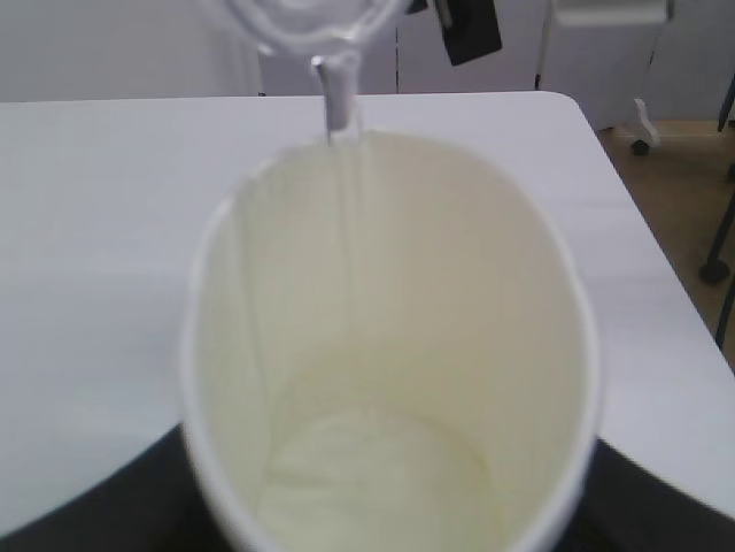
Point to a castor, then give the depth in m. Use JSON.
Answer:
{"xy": [714, 268], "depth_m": 1.389}

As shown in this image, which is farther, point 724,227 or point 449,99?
point 724,227

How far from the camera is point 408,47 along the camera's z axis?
162.6cm

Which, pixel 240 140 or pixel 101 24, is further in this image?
pixel 101 24

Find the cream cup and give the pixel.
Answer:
[391, 346]

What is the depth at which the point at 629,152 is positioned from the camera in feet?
6.205

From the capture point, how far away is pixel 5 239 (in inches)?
15.39

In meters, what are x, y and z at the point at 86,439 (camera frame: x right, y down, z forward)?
(-0.130, 0.084, 0.264)

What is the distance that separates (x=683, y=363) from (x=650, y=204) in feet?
5.082

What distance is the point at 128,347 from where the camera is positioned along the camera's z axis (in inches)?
12.12

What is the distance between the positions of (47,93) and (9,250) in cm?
44.0

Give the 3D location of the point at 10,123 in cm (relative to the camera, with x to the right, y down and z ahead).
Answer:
(-33.3, -12.5, 53.3)

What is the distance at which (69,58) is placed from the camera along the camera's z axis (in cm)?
76.7

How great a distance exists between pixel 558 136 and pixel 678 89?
1.654 m

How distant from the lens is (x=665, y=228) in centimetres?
157.8

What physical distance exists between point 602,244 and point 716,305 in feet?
3.873

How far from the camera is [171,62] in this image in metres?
1.073

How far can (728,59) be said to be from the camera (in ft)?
5.830

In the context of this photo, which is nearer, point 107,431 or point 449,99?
point 107,431
